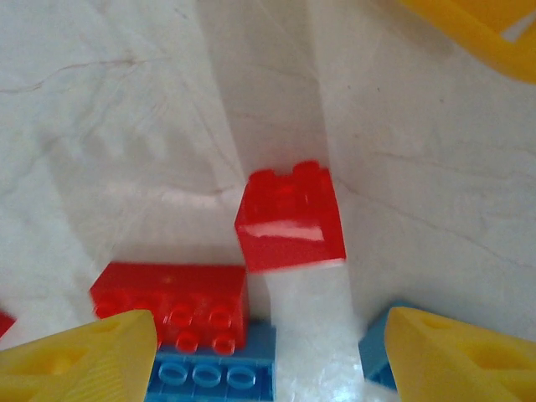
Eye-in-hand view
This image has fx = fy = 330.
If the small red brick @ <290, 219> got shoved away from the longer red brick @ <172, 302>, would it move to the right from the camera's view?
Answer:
yes
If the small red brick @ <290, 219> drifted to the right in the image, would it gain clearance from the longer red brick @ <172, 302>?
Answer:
yes
